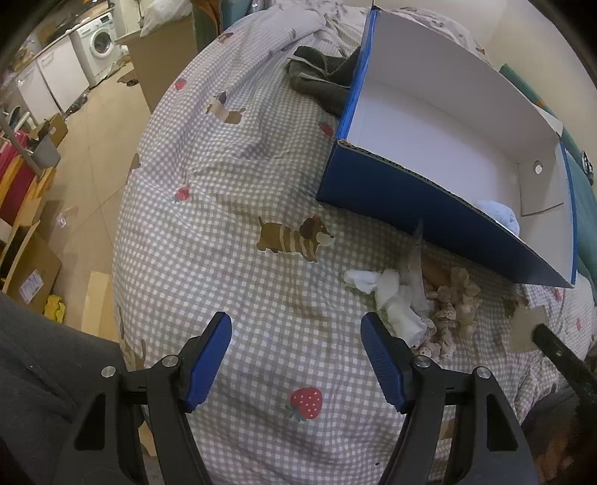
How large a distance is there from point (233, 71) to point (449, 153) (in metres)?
0.332

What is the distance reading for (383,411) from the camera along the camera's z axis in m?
0.133

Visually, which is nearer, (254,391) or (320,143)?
(254,391)

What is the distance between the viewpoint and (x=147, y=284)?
0.157m

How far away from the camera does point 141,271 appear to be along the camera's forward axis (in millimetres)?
162

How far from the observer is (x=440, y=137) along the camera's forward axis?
0.241m

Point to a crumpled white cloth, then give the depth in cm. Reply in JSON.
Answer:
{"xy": [396, 299], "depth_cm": 17.2}

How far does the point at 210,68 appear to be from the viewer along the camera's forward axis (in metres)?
0.243

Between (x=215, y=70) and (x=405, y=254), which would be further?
(x=215, y=70)

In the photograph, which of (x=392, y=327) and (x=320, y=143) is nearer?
(x=392, y=327)

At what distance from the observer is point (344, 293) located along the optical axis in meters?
0.185

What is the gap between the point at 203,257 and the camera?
0.185 metres

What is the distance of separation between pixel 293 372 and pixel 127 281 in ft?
0.506

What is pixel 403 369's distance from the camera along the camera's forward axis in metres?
0.066

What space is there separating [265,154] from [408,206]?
0.167 metres

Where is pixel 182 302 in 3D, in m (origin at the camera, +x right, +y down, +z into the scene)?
(-0.086, 0.037, 0.157)

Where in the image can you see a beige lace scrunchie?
[453,310]

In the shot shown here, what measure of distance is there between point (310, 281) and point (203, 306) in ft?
0.280

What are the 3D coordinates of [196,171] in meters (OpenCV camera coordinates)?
(-0.107, -0.089, 0.220)

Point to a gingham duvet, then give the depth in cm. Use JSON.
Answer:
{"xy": [231, 208], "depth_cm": 20.7}
